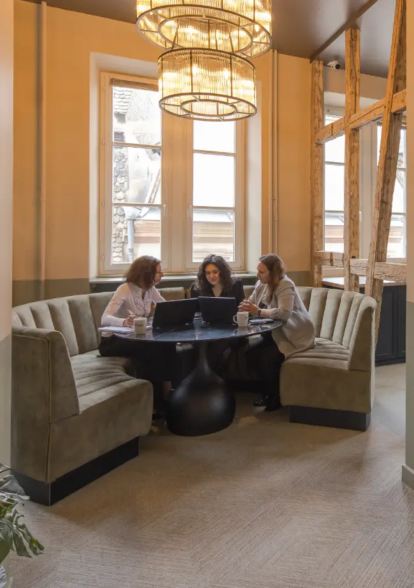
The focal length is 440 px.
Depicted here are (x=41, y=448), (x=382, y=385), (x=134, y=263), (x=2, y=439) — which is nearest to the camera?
(x=2, y=439)

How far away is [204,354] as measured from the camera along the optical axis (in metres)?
3.11

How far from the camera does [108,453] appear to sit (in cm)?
249

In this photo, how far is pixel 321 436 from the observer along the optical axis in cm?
297

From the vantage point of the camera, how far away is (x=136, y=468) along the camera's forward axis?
254cm

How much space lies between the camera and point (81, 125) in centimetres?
394

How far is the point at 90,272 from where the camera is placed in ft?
13.4

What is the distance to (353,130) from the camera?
13.9 feet

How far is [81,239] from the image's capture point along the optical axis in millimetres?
3982

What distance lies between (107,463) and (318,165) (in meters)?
3.71

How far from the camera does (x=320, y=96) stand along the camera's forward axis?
471 cm

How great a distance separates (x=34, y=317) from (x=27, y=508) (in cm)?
127

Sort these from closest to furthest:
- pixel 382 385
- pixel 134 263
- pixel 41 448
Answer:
pixel 41 448, pixel 134 263, pixel 382 385

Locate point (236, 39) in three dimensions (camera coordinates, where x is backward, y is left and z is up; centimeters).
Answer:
(-265, -18, 154)

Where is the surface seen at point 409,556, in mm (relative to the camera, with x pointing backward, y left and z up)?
(-1798, -828, -1076)

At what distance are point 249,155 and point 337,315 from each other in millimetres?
2133

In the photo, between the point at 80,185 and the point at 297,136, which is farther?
the point at 297,136

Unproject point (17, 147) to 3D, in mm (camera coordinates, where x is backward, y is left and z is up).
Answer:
(-3709, 1601, 1235)

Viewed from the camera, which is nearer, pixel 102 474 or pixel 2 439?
pixel 2 439

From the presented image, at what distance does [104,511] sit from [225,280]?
80.2 inches

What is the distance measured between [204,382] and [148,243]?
6.36 ft

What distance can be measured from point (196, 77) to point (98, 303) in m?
1.96
